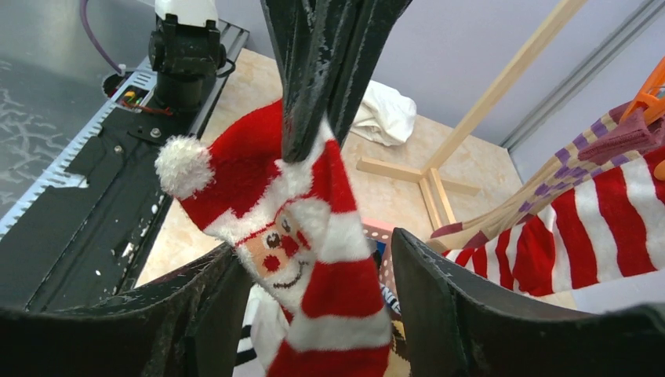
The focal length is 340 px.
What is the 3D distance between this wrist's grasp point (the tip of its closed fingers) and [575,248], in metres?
0.192

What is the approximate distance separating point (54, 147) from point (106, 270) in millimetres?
179

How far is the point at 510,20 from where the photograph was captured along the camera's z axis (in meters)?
0.701

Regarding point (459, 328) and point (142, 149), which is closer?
point (459, 328)

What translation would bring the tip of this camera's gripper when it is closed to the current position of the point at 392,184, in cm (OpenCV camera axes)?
(11.3, -3.1, 47.2)

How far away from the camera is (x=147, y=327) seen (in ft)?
0.194

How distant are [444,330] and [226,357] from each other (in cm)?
6.7

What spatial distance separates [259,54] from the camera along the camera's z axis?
717 mm

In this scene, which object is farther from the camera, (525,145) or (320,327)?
(525,145)

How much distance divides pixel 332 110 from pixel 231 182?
4.3cm

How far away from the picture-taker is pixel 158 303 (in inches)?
2.78

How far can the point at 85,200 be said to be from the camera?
1.255 feet

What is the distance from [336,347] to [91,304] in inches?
13.38

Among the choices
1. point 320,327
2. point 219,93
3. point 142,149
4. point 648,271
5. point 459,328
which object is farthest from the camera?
point 219,93

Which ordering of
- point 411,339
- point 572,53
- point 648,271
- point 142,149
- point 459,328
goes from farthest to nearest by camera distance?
point 572,53 → point 142,149 → point 648,271 → point 411,339 → point 459,328

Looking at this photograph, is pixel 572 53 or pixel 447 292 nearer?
pixel 447 292

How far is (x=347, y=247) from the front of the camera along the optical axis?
0.281 feet

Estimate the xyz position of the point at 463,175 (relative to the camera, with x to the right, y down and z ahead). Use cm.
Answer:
(28.5, -3.3, 73.5)

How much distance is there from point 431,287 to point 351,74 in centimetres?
6.1

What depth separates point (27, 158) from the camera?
0.387 m

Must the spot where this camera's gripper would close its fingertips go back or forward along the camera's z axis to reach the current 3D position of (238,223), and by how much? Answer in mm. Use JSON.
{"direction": "back", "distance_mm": 37}

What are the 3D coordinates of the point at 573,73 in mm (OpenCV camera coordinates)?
(556, -271, 774)

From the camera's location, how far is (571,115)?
0.782m

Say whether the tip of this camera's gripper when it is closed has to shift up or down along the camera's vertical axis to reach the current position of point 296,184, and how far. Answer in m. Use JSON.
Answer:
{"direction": "up", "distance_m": 0.022}

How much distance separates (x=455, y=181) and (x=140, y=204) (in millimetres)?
548

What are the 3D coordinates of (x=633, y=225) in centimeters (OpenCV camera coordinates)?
(18.3, 2.1, 20.4)

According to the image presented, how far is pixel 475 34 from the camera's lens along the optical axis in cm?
72.7
